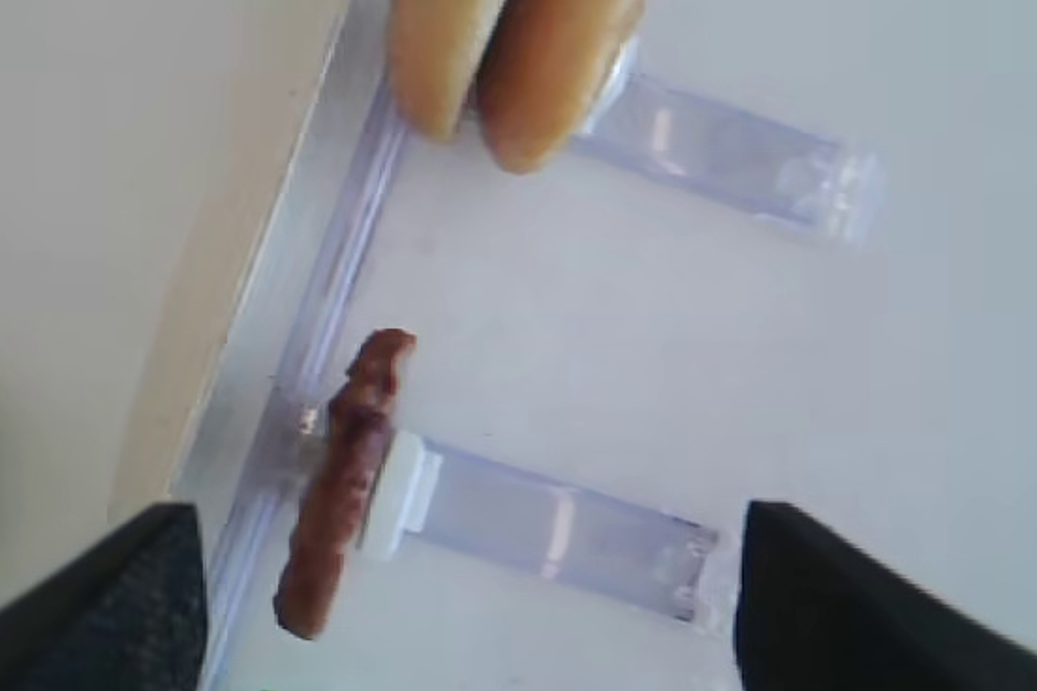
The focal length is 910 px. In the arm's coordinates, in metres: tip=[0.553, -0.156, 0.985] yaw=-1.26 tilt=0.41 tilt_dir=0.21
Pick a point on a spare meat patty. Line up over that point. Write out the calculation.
Spare meat patty: at (339, 489)
Going straight down, the gripper lands at: (441, 460)
Offset right in the image ≈ -0.028 m
Offset up in the image ≈ -0.001 m
Image right, in the arm's axes = (cos(yaw), sin(yaw)) = (cos(-1.26), sin(-1.26)) = (0.306, -0.952)
Image up, in the arm's axes = (-sin(yaw), cos(yaw)) = (0.952, 0.306)
Move = offset right × image right + offset up × image up = -0.028 × (0.306, -0.952) + (-0.001) × (0.952, 0.306) = (-0.010, 0.026) m
Goal = tip + move = (0.553, -0.156) + (-0.010, 0.026) = (0.543, -0.130) m
Distance to move = √((-0.010)² + 0.026²) = 0.028 m
Lined up already (within 0.02 m)? 0.028 ≥ 0.02, so no
